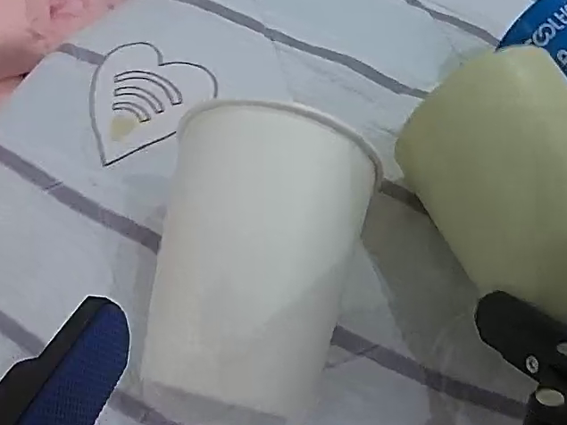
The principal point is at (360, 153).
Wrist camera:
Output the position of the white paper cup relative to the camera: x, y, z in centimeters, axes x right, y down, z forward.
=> (-2.3, 1.2, 15.7)
